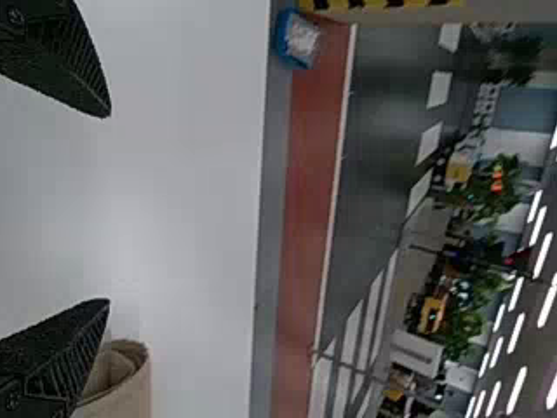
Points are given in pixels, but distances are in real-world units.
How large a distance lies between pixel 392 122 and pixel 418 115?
145.9 centimetres

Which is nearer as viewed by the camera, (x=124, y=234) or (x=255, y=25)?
(x=124, y=234)

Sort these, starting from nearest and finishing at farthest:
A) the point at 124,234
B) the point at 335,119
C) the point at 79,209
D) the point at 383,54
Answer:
the point at 79,209
the point at 124,234
the point at 335,119
the point at 383,54

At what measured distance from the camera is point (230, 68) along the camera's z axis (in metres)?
0.407

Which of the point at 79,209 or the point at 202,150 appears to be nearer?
the point at 79,209

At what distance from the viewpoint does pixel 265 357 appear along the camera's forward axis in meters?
2.708

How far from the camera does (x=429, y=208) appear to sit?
816.4 cm

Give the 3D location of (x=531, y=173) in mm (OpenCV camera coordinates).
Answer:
(6328, -894, 9726)

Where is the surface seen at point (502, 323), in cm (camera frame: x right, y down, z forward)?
(523.2, 268.0, 908.5)

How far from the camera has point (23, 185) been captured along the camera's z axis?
0.249m

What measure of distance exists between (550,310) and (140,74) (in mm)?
8205

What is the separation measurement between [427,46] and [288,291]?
159.99 inches

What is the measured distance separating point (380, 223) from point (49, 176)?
16.152ft

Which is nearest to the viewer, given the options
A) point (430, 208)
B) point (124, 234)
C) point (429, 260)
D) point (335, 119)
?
point (124, 234)

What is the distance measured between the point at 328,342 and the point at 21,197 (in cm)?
416.6

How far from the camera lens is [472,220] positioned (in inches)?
338.98

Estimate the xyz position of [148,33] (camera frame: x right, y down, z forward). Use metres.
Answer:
(-0.109, -0.147, 0.308)

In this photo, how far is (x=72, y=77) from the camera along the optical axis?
14.7 centimetres

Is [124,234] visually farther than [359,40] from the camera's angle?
No

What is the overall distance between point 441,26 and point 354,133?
350.1 cm

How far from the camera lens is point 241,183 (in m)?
0.474

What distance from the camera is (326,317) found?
380.9cm

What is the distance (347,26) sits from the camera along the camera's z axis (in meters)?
2.681
